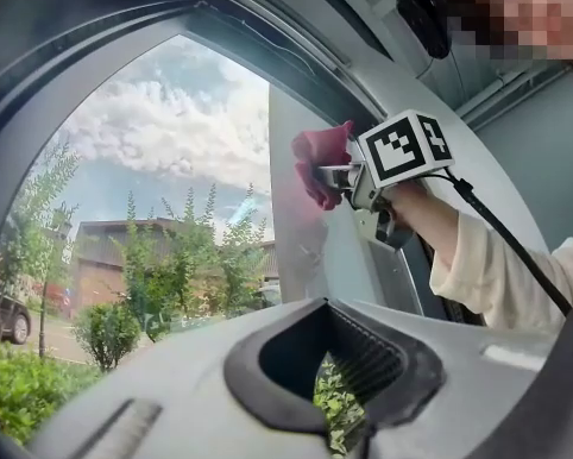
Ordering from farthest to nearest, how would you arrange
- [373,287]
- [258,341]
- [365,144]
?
1. [373,287]
2. [365,144]
3. [258,341]

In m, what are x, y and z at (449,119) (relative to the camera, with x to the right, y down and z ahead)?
(0.521, -0.356, 0.366)

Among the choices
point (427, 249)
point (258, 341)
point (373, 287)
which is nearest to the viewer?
point (258, 341)

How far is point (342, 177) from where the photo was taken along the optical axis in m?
0.226

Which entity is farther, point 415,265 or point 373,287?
point 373,287

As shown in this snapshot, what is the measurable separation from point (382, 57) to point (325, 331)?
1.157m

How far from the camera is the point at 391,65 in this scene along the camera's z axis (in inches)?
21.66

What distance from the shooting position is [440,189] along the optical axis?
1.323 ft

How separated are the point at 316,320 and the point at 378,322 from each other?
0.113 ft

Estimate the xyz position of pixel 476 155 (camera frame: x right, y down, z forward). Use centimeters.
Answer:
(53.6, -20.5, 31.0)

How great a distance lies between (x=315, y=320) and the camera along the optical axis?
9.5cm

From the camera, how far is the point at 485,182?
29.3 centimetres

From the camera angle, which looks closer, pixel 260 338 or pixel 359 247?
pixel 260 338

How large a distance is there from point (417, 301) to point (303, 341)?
45.6 centimetres

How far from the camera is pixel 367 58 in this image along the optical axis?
2.202ft

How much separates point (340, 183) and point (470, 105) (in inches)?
81.25

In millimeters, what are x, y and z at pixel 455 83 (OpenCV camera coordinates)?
(1684, -1500, 966)

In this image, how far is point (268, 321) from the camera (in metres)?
0.085

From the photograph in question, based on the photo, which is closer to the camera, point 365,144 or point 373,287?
point 365,144

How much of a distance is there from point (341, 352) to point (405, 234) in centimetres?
18.5

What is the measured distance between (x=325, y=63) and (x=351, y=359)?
1.974 ft

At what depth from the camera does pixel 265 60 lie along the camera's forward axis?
1.137ft

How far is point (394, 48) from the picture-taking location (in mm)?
737
